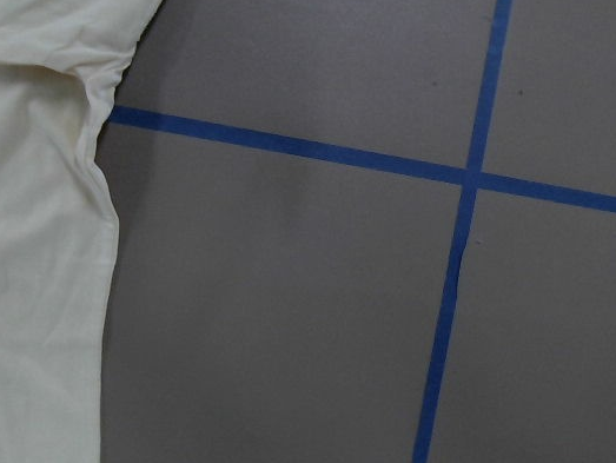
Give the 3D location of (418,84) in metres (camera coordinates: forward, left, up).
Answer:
(0.329, -0.066, 0.088)

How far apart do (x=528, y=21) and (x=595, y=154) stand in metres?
0.092

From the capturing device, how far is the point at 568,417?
0.350 meters

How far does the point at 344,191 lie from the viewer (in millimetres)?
324

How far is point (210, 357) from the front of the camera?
12.41 inches

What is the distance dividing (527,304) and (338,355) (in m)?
0.123

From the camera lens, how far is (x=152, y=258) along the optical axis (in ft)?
1.012

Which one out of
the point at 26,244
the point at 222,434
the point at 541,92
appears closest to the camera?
the point at 26,244

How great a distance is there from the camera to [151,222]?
0.308m

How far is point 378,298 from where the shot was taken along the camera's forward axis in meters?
0.329

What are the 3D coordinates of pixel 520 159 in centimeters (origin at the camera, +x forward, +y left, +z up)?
(34.0, -13.0, 4.4)

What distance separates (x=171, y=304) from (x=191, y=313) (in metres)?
0.013

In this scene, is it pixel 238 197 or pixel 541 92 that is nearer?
pixel 238 197

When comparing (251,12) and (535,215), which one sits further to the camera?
(535,215)

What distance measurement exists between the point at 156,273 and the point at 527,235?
0.226m

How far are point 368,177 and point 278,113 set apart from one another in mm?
65

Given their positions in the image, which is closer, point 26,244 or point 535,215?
point 26,244

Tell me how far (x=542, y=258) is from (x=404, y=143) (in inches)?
4.48

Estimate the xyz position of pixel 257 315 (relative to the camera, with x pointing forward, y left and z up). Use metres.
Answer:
(0.319, 0.030, -0.049)

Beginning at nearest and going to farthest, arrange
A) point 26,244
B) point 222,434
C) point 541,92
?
point 26,244 → point 222,434 → point 541,92

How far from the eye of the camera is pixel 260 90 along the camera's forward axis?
31.6 centimetres

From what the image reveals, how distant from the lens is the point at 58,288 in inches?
11.74

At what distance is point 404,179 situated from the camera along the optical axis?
1.082ft
